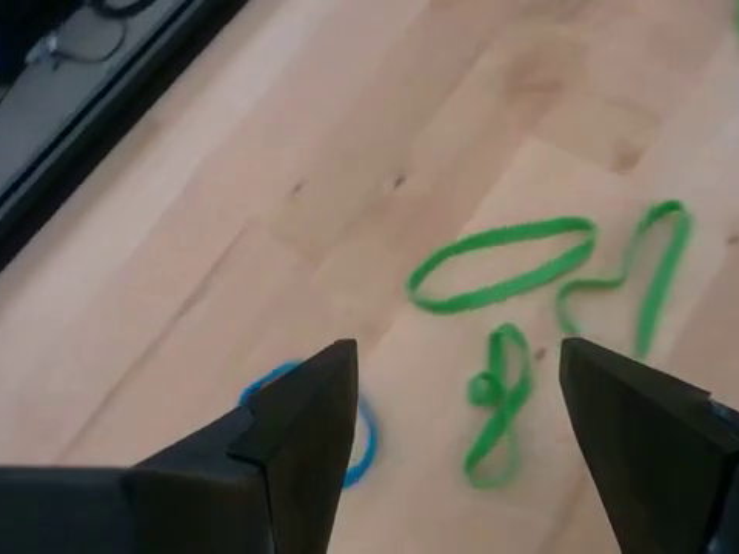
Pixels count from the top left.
- Quick one: depth of the surface at [693, 243]?
- Approx. 18.4 cm
- How far is the surface at [110, 431] from the surface at [581, 73]?
- Approx. 27.4 cm
- In this picture, how far from the camera is the surface at [402, 128]?
- Approx. 24.9 cm
- I'd like the distance from the camera to the surface at [110, 431].
- Approx. 23.3 cm
- For the log: distance between the surface at [317, 257] and the surface at [458, 174]?
- Approx. 7.5 cm
- Need depth of the surface at [581, 73] from the camera.
- Approx. 23.0 cm
